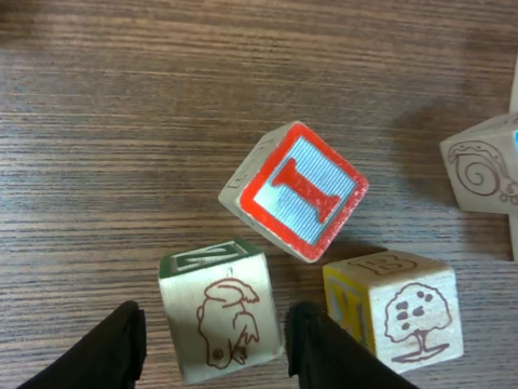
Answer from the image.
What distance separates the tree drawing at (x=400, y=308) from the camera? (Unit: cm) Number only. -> 10.5
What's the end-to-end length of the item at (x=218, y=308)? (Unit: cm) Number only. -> 2.4
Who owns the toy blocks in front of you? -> I can't tell from the photo who owns them.
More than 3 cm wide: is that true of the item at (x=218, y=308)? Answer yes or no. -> no
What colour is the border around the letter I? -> Red
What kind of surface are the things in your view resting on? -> A brown wood-grain surface
